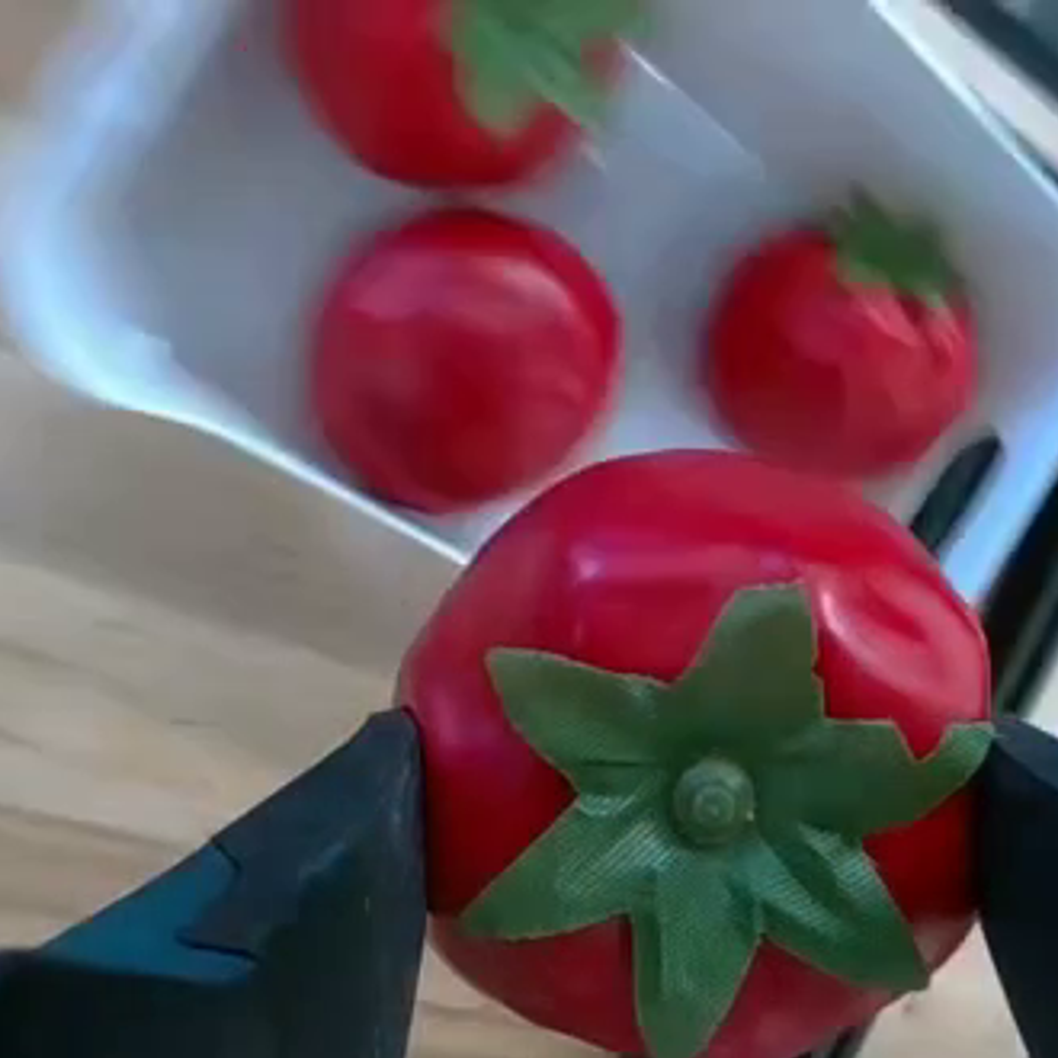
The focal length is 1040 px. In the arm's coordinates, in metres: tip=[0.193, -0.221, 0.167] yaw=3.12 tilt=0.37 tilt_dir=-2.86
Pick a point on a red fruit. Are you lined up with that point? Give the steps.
Red fruit: pixel (697, 771)
Going straight down, the gripper lands at: (724, 756)
Gap right in the picture ≈ -0.010 m
Gap up in the picture ≈ 0.007 m
Picture right, in the arm's axes = (cos(yaw), sin(yaw)) = (cos(3.12), sin(3.12)) = (-1.000, 0.022)
Picture up, in the arm's axes = (-sin(yaw), cos(yaw)) = (-0.022, -1.000)
Move = gap right × picture right + gap up × picture up = -0.010 × (-1.000, 0.022) + 0.007 × (-0.022, -1.000) = (0.010, -0.007) m
Target = tip + move = (0.193, -0.221) + (0.010, -0.007) = (0.203, -0.228) m
Length of the move = √(0.010² + (-0.007)²) = 0.012 m
Lined up (within 0.02 m)? 0.012 < 0.02, so yes
